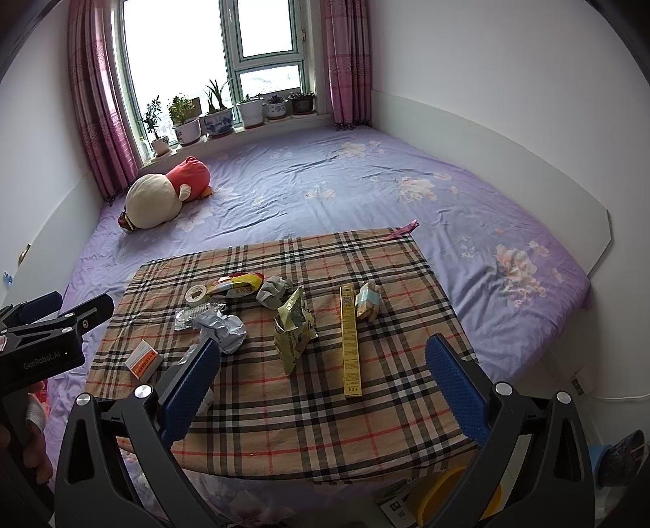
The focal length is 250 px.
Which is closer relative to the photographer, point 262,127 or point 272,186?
point 272,186

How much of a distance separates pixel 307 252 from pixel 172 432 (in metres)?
0.383

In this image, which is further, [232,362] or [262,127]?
[262,127]

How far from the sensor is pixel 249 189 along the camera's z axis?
117.0 centimetres

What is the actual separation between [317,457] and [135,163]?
1.974m

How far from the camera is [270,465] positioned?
0.600 ft

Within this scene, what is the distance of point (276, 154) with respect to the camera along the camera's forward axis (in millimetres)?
1477

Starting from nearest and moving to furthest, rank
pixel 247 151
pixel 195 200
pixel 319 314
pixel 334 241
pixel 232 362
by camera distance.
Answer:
pixel 232 362, pixel 319 314, pixel 334 241, pixel 195 200, pixel 247 151

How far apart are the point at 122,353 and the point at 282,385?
274mm

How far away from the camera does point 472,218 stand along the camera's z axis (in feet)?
2.852

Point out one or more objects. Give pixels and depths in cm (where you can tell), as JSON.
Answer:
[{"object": "yellow container", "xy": [451, 493]}, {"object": "green pouch", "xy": [293, 325], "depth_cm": 25.2}, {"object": "long yellow box", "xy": [350, 341], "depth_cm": 27.7}]

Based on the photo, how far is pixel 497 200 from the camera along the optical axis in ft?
2.989

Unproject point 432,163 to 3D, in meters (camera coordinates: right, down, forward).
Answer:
(0.605, -0.583, 1.221)

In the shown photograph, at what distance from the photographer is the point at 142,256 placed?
85.9 cm

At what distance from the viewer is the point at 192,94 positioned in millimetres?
1308

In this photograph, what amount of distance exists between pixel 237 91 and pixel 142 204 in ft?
3.819

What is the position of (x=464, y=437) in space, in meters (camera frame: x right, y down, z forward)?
(0.143, 0.173, 0.180)

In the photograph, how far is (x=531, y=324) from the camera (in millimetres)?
509
